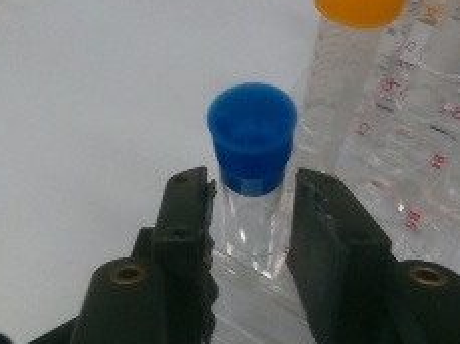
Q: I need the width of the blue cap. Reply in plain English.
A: Roughly 1.2 centimetres.
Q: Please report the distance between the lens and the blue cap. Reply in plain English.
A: Maybe 6.9 centimetres.
